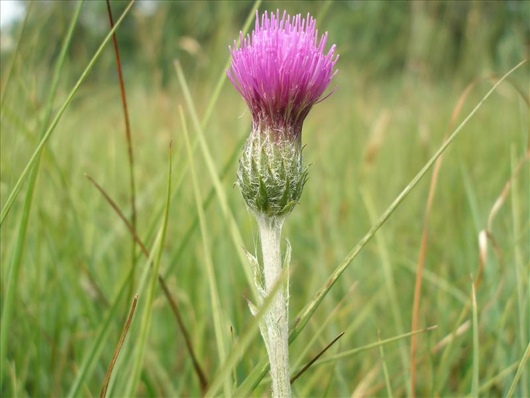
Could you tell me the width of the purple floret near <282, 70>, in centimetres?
2.1 centimetres.
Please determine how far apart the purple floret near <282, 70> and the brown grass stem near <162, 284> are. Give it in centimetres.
5.3 centimetres.
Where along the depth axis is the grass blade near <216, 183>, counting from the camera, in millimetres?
156 millimetres.
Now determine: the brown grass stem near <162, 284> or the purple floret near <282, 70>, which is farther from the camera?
The brown grass stem.
